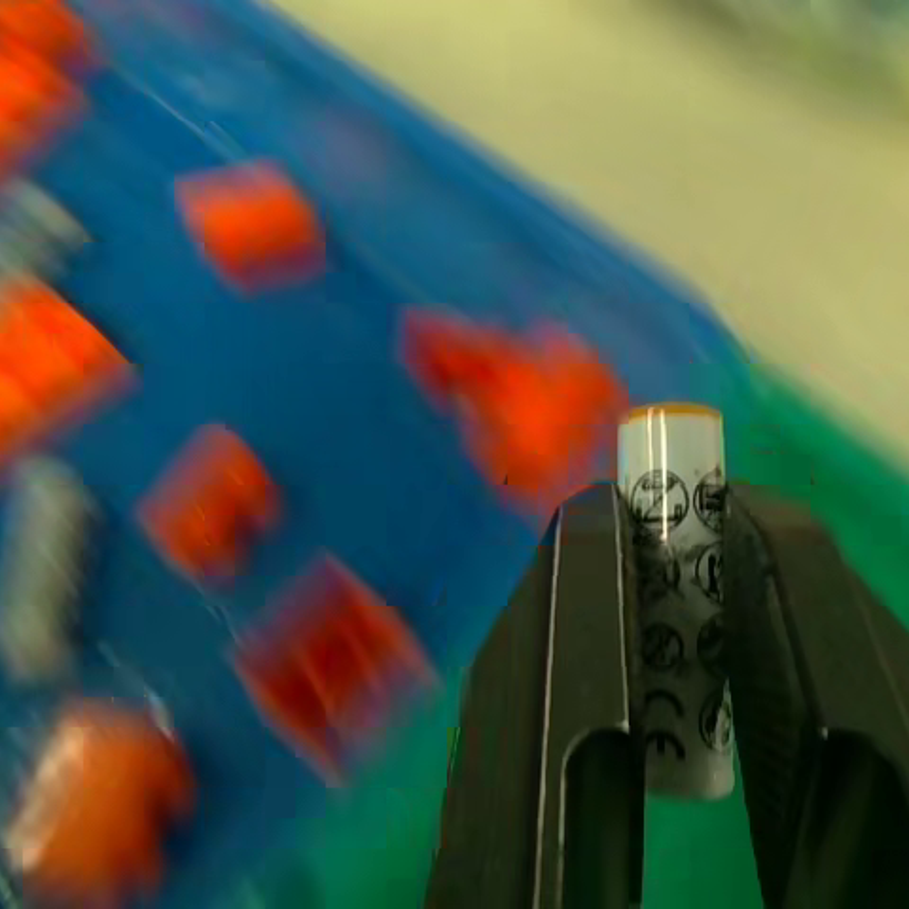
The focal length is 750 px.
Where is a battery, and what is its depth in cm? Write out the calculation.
Pixel: (675, 567)
Edges: (670, 404), (681, 796)
Size in pixels = √((681 - 670)² + (796 - 404)²) = 392 px
True size ≈ 4.8 cm
Distance from the camera = focal length · true size / size in pixels = 750 · 4.8 / 392 = 9.2 cm
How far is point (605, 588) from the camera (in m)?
0.071
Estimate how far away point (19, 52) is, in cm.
25.5
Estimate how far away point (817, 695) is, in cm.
6.0
